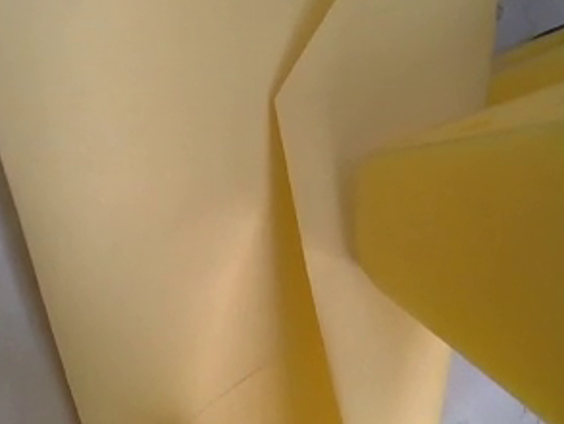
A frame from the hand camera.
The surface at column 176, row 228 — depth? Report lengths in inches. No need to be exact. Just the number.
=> 4
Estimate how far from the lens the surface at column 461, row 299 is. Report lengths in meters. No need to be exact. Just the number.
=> 0.08
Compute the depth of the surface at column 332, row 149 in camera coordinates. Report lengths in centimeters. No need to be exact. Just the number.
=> 10
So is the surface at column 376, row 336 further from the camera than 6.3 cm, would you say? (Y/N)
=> Y
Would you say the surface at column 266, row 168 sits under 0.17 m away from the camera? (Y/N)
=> Y
